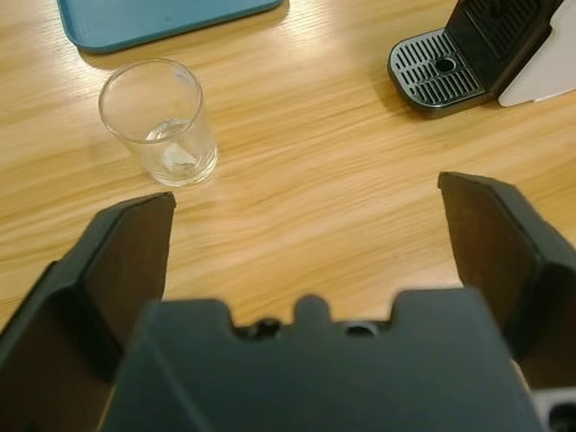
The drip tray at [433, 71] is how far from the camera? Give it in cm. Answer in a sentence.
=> The range from the camera to the drip tray at [433, 71] is 35.2 cm.
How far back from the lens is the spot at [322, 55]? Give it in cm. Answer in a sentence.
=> From where the picture was taken, the spot at [322, 55] is about 38.7 cm away.
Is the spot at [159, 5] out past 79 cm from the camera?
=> No
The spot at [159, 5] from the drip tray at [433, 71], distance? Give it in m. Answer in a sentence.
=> Between the spot at [159, 5] and the drip tray at [433, 71], the distance is 0.295 m.
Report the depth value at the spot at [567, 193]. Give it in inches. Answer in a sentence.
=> Relative to the camera, the spot at [567, 193] sits at a depth of 13.3 in.
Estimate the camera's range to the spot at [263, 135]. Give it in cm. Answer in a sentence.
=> The depth of the spot at [263, 135] is 35.4 cm.
